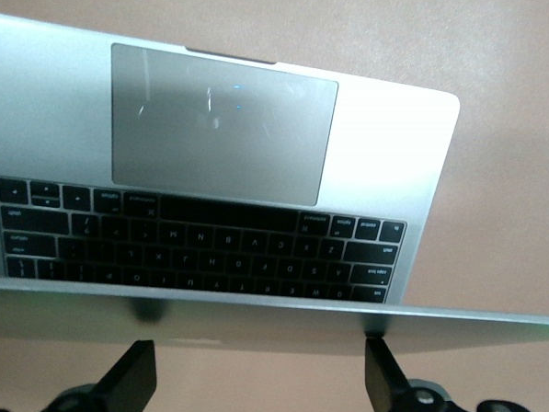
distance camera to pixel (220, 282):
25.9 centimetres
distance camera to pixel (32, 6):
20.1 centimetres
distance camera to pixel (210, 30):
21.2 centimetres
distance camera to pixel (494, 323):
12.7 centimetres
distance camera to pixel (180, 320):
13.7 centimetres
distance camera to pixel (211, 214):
24.2 centimetres
